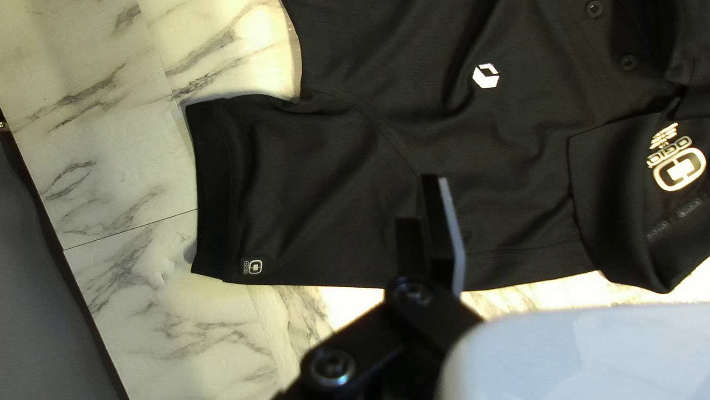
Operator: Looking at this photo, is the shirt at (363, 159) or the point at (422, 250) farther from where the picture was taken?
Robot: The shirt at (363, 159) lies farther out.
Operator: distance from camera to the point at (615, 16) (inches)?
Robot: It's about 15.0 in away.
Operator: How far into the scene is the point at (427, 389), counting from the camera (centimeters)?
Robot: 10.6 cm.
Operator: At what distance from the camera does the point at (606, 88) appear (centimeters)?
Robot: It's 39.4 cm away.
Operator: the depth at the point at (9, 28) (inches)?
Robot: It's about 17.5 in away.
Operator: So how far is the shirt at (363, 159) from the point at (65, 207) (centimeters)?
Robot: I'd say 27.8 cm.
